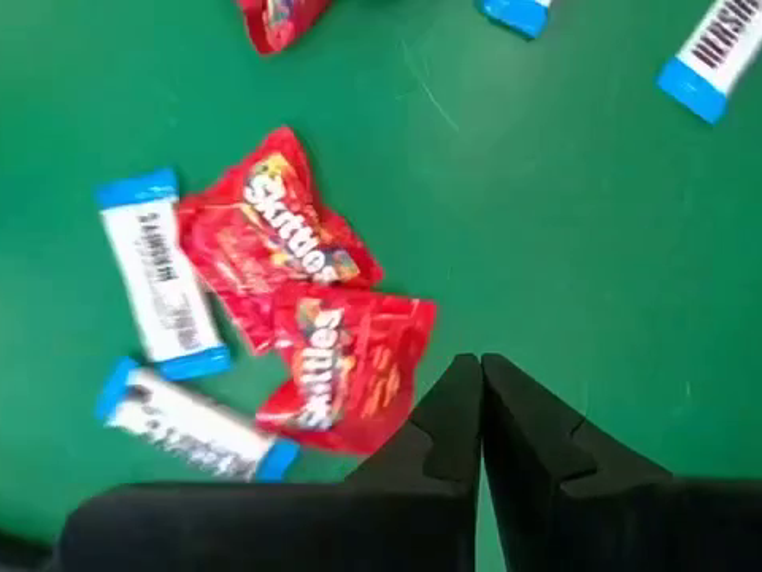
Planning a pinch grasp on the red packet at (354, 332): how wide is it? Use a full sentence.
Measured across, the red packet at (354, 332) comes to 6.2 centimeters.

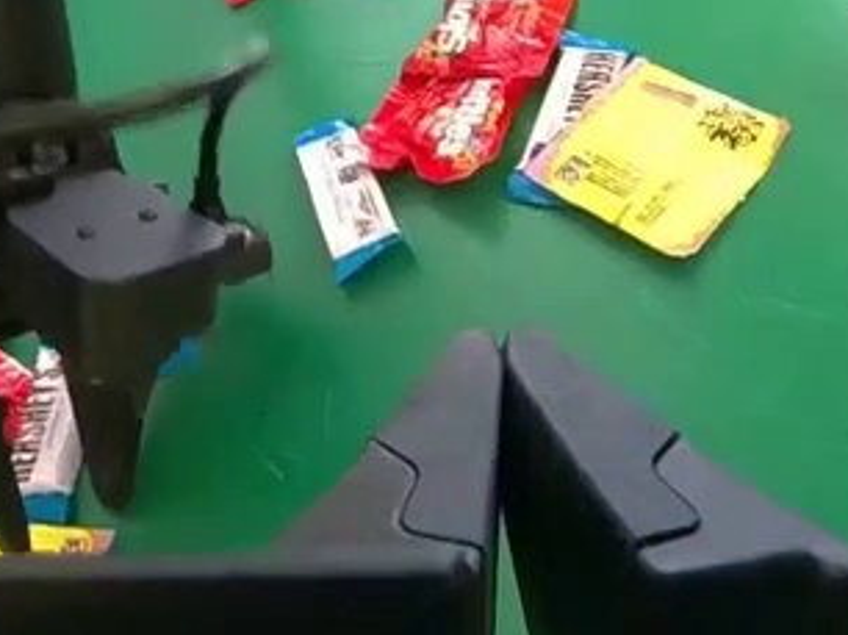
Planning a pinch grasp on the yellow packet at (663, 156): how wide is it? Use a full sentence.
Measured across, the yellow packet at (663, 156) comes to 7.2 centimeters.

